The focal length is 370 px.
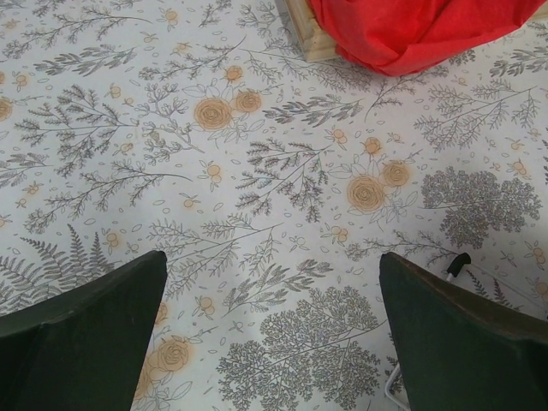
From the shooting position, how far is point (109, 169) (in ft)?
1.214

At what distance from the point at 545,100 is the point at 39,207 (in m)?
0.565

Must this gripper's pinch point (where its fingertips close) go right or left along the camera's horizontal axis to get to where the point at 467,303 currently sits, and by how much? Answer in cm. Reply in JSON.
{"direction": "right", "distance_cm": 4.9}

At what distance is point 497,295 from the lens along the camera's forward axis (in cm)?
35.3

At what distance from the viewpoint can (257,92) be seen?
406mm

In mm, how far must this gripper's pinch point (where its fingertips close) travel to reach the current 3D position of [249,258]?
205

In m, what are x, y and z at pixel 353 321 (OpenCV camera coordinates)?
(0.073, 0.107, 0.338)

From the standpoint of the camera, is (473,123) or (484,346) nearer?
(484,346)

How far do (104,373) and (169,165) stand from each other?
297mm

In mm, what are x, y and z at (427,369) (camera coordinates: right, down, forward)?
(43, 45, 100)

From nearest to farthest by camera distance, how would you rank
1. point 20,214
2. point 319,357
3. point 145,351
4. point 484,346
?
point 484,346 → point 145,351 → point 319,357 → point 20,214

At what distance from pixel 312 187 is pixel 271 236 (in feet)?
0.219

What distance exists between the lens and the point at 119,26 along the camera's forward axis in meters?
0.422

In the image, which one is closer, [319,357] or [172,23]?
[319,357]

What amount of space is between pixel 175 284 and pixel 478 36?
37.6 cm

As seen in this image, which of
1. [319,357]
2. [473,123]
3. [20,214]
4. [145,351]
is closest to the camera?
[145,351]

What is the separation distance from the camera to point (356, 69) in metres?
0.422

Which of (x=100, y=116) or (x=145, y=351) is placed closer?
(x=145, y=351)

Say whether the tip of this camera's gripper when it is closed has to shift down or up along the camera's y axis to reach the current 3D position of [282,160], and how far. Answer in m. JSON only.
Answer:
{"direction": "up", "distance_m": 0.067}

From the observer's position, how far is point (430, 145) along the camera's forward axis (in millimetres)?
399

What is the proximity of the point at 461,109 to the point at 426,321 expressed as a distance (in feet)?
1.265

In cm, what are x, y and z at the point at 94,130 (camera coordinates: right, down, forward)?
(-18.5, -7.7, 38.1)

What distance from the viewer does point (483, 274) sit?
14.12 inches

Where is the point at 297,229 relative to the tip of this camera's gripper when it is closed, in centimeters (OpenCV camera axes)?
(2.4, 0.3, 21.3)

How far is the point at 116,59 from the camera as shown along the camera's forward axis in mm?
408

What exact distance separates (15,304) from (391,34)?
0.433m

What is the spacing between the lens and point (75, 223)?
35.2 centimetres
